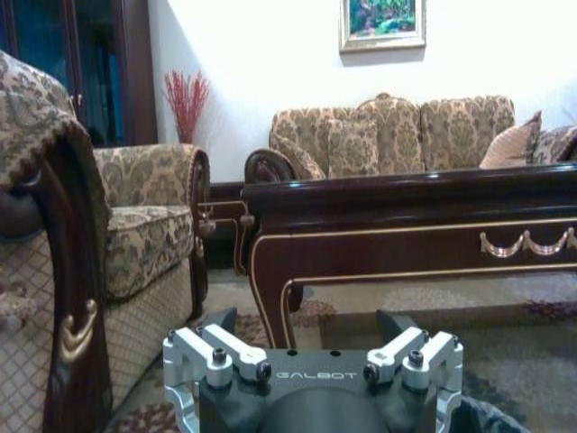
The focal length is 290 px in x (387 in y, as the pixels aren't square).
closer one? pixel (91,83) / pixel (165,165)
Pixel (165,165)
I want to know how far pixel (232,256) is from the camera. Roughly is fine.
7 feet
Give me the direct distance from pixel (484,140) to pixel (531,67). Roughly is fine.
3 feet
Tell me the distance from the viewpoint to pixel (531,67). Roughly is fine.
9 feet
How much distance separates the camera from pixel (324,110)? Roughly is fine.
8 feet
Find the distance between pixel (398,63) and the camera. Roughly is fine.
9 feet
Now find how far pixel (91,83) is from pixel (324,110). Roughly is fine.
7 feet
